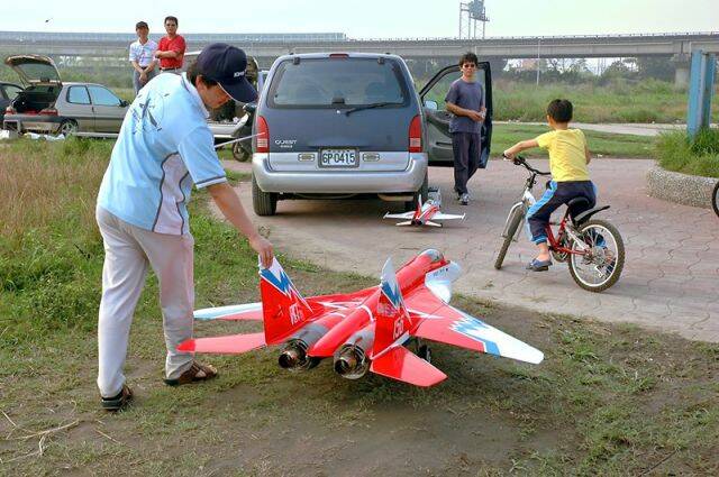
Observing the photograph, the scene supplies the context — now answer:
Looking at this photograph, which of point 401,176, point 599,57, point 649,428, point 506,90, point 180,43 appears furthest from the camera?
point 599,57

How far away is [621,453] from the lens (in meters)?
3.86

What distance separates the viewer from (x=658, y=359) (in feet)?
16.8

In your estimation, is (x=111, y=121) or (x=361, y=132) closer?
(x=361, y=132)

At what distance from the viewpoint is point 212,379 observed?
4770 millimetres

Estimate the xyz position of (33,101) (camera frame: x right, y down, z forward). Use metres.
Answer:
(-7.99, -3.36, 20.31)

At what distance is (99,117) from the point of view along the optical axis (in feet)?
68.3

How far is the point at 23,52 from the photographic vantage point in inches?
3068

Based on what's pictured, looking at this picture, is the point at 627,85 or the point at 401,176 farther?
the point at 627,85

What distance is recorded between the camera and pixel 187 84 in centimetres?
406

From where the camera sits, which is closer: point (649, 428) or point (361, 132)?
point (649, 428)

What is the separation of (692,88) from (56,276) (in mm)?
9495

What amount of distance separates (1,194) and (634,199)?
26.5 ft

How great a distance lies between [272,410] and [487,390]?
120cm

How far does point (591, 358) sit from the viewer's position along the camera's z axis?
5.12m

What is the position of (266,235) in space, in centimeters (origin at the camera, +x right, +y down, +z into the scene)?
(-100, -4, 898)

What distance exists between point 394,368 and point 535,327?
1.93m

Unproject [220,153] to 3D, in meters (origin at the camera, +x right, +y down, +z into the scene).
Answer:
(-3.06, -1.88, 18.30)

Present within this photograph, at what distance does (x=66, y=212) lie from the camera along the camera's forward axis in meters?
8.59

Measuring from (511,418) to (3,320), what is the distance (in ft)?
11.6

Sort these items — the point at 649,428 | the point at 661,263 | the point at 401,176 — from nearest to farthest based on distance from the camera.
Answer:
the point at 649,428 < the point at 661,263 < the point at 401,176

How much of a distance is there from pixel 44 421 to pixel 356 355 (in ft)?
5.29

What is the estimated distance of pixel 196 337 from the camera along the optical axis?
18.4 ft
